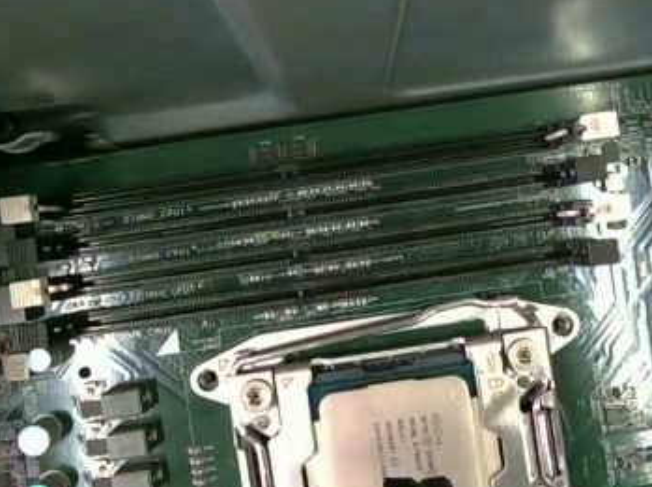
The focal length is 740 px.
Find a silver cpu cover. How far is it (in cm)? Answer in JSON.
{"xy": [462, 407], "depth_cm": 18.7}
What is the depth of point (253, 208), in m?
0.193
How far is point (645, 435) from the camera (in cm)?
19.6
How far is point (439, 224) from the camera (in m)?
0.194
